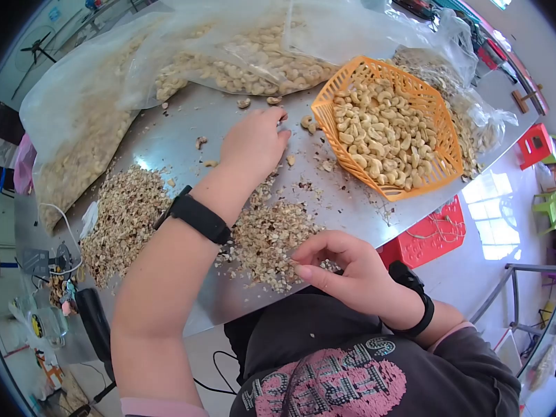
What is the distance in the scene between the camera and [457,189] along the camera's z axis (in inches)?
11.53

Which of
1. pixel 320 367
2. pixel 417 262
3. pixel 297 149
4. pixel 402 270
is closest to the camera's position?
pixel 320 367

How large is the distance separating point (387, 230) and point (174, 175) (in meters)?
0.341

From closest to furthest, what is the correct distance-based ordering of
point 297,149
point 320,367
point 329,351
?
point 320,367, point 329,351, point 297,149

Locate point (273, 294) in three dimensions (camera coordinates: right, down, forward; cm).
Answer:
(-0.6, 11.9, 27.9)

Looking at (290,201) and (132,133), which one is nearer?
(290,201)

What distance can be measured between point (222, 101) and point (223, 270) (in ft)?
0.908

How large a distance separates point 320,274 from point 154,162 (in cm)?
31.9

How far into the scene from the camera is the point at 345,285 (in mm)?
182

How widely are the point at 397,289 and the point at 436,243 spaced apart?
17.20 inches

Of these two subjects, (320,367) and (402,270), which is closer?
(320,367)

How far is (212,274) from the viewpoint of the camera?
28.9 centimetres

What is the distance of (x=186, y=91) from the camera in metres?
0.344

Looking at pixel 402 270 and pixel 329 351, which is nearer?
pixel 329 351

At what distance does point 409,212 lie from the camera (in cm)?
28.9

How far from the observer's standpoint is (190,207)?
0.190m

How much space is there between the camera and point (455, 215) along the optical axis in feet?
1.599

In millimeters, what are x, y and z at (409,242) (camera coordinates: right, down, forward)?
(345, 85, 482)

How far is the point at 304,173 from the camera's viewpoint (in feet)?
1.000

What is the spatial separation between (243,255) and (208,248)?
0.326 feet

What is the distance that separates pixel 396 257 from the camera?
1.650ft

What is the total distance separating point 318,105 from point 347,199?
140mm

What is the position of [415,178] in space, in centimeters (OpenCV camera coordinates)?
(20.8, -4.8, 27.5)
